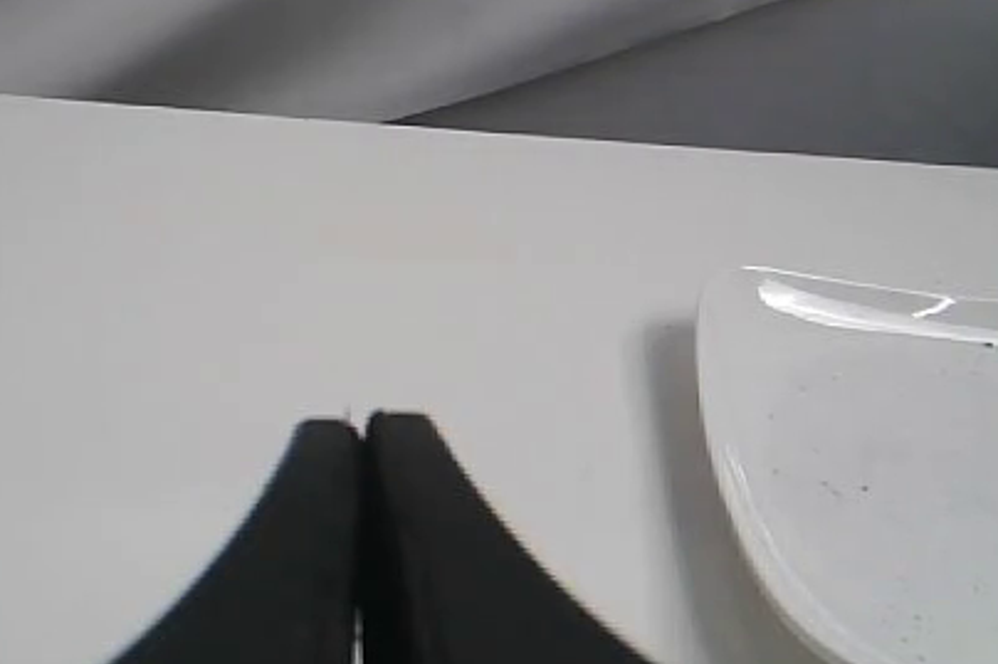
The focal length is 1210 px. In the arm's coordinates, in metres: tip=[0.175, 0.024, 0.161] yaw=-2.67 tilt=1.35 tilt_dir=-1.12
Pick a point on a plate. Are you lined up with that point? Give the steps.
Plate: at (952, 507)
Going straight down, the gripper lands: below the picture
Gap right in the picture ≈ 0.205 m
Gap up in the picture ≈ 0.201 m
Picture right, in the arm's axes = (cos(yaw), sin(yaw)) = (cos(-2.67), sin(-2.67)) = (-0.891, -0.454)
Picture up, in the arm's axes = (-sin(yaw), cos(yaw)) = (0.454, -0.891)
Move = gap right × picture right + gap up × picture up = 0.205 × (-0.891, -0.454) + 0.201 × (0.454, -0.891) = (-0.091, -0.272) m
New position = tip + move = (0.175, 0.024) + (-0.091, -0.272) = (0.084, -0.248) m
Length of the move = √((-0.091)² + (-0.272)²) = 0.287 m
Lined up (within 0.02 m)? 0.287 ≥ 0.02, so no
